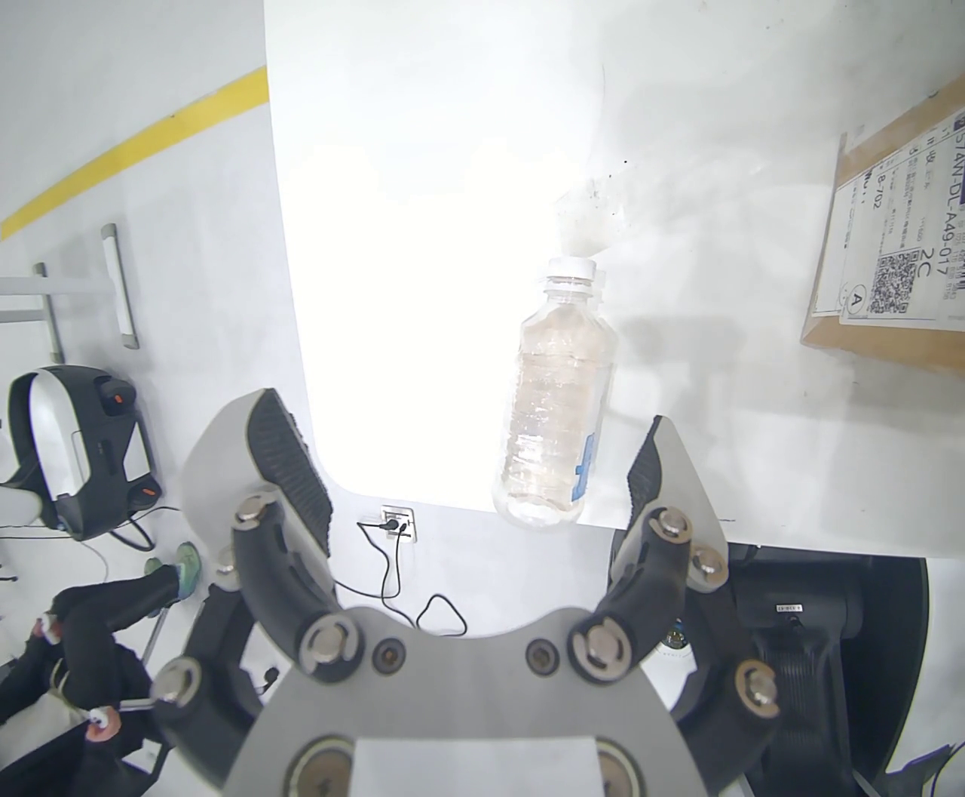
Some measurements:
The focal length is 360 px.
The physical width of the bottle at column 568, row 347 comes out to 6.1 centimetres.
Tip to tip, the bottle at column 568, row 347 measures about 18.5 centimetres.
The distance between the lens and the bottle at column 568, row 347 is 24.2 centimetres.
